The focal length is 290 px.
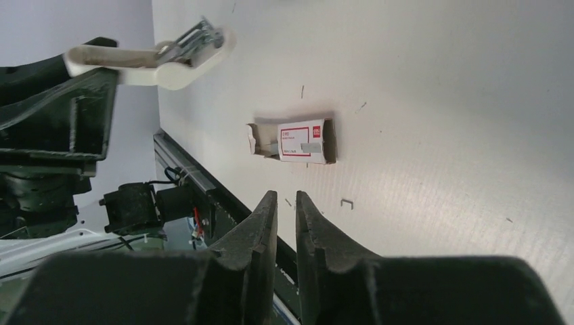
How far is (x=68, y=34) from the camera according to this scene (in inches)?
24.07

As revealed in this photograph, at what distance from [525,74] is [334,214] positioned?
17.3cm

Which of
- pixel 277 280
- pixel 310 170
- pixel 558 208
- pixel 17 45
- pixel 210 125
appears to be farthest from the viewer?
pixel 17 45

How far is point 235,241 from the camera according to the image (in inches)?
3.28

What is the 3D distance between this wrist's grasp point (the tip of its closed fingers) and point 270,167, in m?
0.197

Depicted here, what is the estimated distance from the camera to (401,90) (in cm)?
19.6

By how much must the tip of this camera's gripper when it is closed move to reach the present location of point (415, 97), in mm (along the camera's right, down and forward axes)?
(84, -59, 40)

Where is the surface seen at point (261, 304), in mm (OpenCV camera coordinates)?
(-6, 30, 61)

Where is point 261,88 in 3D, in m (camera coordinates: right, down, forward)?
(-0.032, -0.085, 0.332)

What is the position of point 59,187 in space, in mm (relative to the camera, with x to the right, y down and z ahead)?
(-222, 24, 278)

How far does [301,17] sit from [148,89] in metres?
0.605

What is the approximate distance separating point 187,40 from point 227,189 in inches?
11.33

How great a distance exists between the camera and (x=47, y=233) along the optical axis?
1.057 feet

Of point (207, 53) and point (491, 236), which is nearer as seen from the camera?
point (491, 236)

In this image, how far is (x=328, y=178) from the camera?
267 mm

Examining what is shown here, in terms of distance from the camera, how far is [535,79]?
139 mm

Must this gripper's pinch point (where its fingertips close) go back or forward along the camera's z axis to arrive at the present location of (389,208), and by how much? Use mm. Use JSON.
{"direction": "forward", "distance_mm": 70}

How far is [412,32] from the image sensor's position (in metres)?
0.183

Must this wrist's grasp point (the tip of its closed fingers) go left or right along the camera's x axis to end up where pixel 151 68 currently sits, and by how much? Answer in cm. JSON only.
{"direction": "left", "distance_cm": 9.8}

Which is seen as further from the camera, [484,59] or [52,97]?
[52,97]

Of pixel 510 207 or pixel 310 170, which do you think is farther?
pixel 310 170

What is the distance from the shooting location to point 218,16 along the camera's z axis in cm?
39.0

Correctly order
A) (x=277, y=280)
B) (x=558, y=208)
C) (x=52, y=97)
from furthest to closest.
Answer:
(x=277, y=280), (x=52, y=97), (x=558, y=208)

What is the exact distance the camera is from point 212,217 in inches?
19.56

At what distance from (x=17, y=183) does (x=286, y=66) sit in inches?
10.38

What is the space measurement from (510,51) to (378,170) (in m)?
0.109
